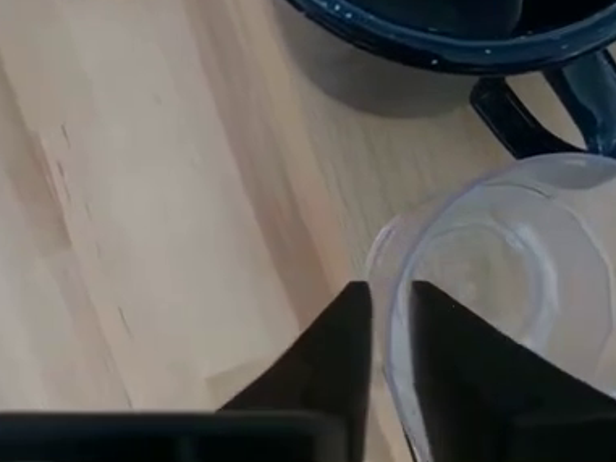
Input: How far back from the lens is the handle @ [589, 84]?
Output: Approx. 11.4 cm.
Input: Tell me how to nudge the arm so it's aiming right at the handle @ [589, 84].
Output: Right: 4.2 cm and up: 4.2 cm.
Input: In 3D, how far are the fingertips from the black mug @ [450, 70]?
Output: Approx. 4.7 cm.
